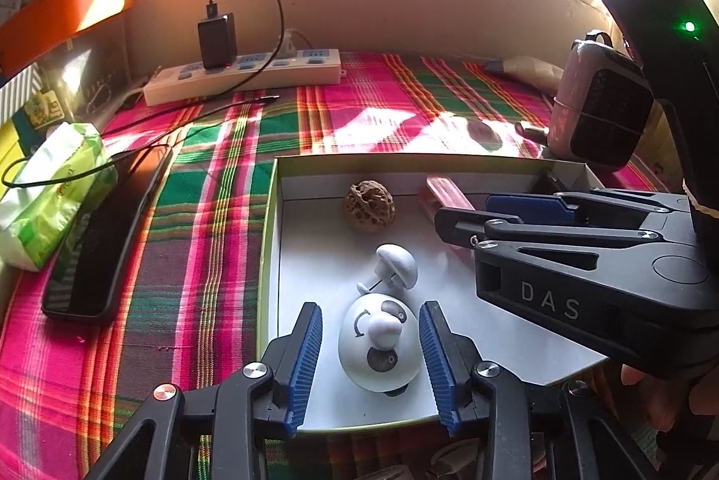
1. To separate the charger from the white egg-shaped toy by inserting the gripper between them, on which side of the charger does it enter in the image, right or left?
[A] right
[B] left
A
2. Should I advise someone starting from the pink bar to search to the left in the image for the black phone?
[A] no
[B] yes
B
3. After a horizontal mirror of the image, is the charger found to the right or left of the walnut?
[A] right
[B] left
A
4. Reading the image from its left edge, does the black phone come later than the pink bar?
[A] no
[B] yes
A
